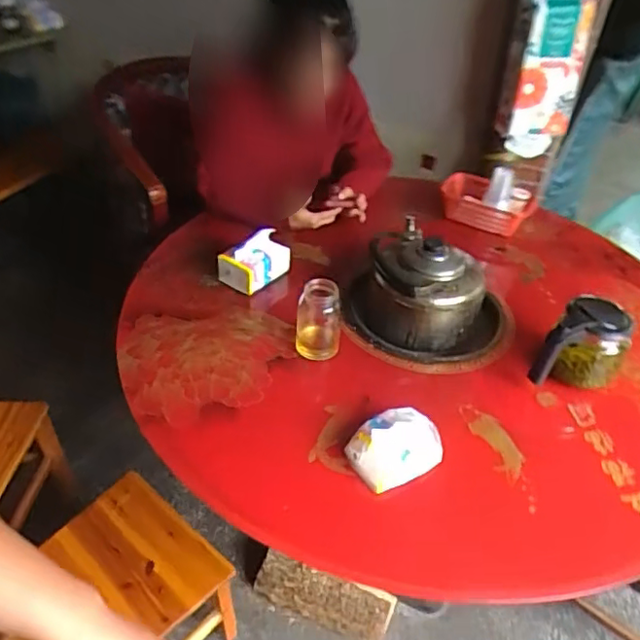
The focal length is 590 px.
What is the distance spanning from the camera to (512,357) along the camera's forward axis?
1.146 meters

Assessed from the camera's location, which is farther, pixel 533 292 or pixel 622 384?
pixel 533 292

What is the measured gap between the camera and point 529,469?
36.02 inches

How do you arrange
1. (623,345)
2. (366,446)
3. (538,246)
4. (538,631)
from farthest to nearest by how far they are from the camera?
1. (538,246)
2. (538,631)
3. (623,345)
4. (366,446)

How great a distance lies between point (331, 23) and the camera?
117.9 cm

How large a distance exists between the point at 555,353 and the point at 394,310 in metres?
0.294

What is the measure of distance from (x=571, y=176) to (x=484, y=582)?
1.780 meters

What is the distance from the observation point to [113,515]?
3.785 ft

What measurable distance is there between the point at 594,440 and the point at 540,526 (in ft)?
0.746

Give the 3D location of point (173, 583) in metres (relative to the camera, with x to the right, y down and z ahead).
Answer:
(-0.265, 0.477, 1.075)

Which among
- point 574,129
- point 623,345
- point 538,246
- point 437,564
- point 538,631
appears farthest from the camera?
point 574,129

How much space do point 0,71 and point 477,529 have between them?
79.94 inches

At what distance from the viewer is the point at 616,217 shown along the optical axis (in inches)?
82.73

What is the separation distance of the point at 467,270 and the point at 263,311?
1.332 ft

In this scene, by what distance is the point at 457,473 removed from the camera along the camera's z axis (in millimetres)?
900

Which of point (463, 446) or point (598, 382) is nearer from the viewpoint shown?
point (463, 446)

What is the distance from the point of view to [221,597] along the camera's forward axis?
3.779 feet

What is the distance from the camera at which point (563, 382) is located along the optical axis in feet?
3.494

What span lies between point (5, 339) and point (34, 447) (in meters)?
0.642

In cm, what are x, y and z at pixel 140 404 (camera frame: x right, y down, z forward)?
(-28.0, 13.1, 92.5)

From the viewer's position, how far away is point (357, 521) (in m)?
0.813

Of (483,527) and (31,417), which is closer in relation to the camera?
(483,527)

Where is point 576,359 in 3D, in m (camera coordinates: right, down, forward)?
(0.450, 0.069, 1.041)
